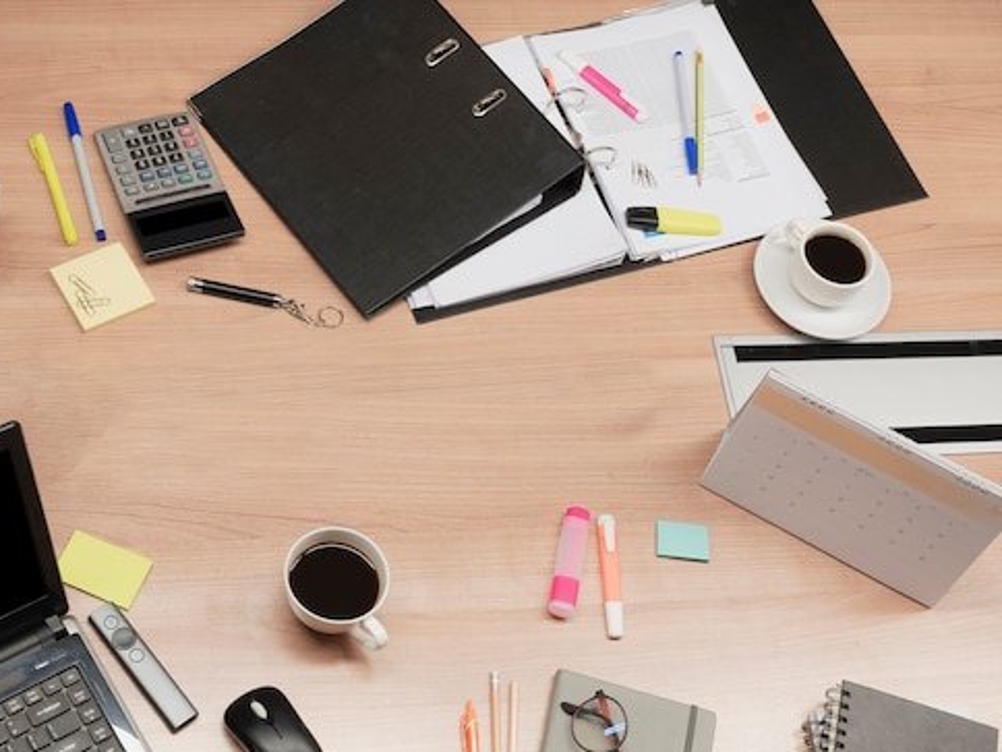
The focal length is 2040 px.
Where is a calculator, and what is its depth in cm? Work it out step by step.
Pixel: (168, 185)
Endpoints: (125, 123), (208, 245)
Size in the image = sqrt((208 - 125)^2 + (245 - 123)^2) = 148 px
Real size: about 12.9 cm
Depth = focal length * real size / size in the image = 2040 * 12.9 / 148 = 177.8 cm
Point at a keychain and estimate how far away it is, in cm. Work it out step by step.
Pixel: (268, 301)
Endpoints: (187, 280), (342, 322)
Size in the image = sqrt((342 - 187)^2 + (322 - 280)^2) = 161 px
Real size: about 13.8 cm
Depth = focal length * real size / size in the image = 2040 * 13.8 / 161 = 174.9 cm
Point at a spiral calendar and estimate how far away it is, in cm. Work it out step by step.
Pixel: (856, 489)
Endpoints: (727, 431), (984, 547)
Size in the image = sqrt((984 - 727)^2 + (547 - 431)^2) = 282 px
Real size: about 22.5 cm
Depth = focal length * real size / size in the image = 2040 * 22.5 / 282 = 162.8 cm
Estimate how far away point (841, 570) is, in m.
1.68
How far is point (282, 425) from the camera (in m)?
1.70
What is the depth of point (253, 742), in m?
1.54
